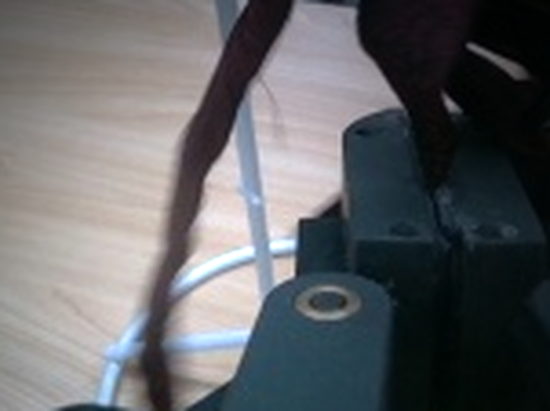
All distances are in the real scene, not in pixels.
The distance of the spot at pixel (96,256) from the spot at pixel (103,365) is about 5.7 centimeters.
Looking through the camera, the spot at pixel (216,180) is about 37.2 centimeters away.
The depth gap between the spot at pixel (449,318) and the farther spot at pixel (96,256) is 26.4 centimeters.
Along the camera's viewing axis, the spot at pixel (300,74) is 42.7 centimeters out.
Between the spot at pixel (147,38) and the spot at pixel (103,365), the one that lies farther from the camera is the spot at pixel (147,38).
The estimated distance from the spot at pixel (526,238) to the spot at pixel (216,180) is 30.0 centimeters.
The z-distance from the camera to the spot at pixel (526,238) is 7.6 centimeters.
